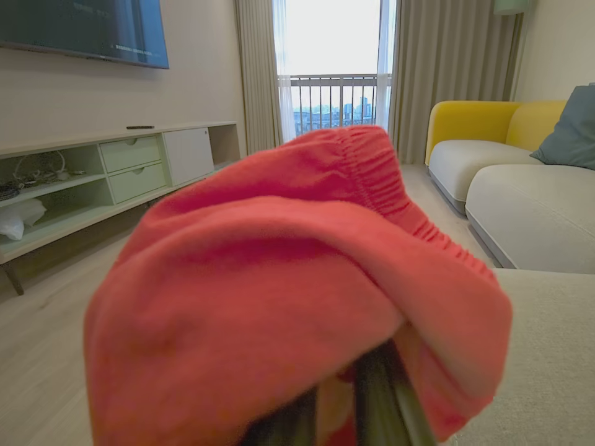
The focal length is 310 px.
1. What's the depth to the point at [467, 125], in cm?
251.0
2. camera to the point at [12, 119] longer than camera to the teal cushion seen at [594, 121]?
yes
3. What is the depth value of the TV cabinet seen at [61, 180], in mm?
1354
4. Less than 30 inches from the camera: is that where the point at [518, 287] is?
yes
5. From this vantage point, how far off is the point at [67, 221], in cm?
139.9
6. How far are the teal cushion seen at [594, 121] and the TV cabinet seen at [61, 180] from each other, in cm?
231.7
